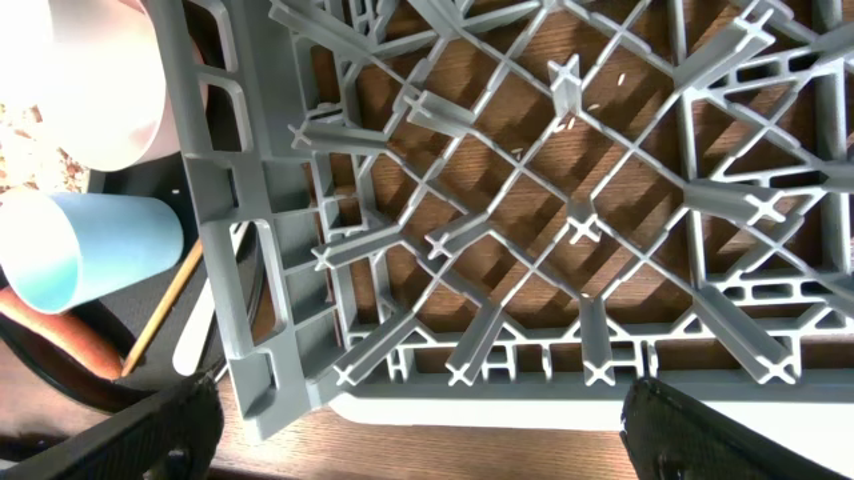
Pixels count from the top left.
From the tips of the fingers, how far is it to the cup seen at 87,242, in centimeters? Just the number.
26
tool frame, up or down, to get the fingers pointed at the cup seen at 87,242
down
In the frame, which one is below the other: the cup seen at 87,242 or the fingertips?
the fingertips
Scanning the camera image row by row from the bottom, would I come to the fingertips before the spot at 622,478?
no
